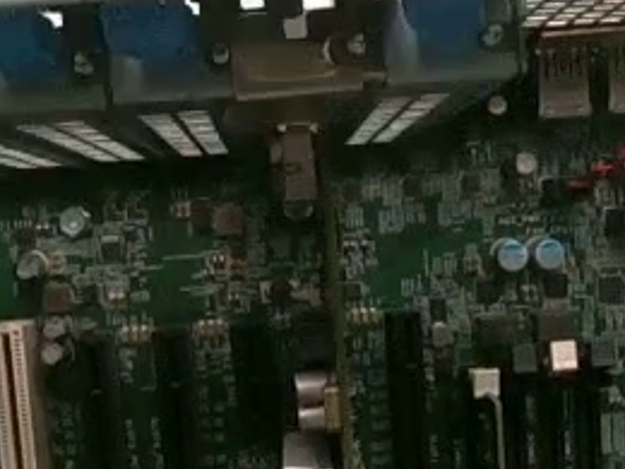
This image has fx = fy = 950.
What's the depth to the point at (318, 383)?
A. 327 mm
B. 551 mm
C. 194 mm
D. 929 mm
C
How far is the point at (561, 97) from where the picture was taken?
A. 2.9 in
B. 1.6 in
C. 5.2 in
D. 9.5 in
D
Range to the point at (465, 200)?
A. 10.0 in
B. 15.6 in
A
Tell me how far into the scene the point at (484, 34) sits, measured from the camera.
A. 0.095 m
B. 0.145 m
B
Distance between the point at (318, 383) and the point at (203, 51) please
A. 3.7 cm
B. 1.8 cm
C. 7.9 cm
C
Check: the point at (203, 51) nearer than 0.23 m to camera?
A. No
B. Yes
B
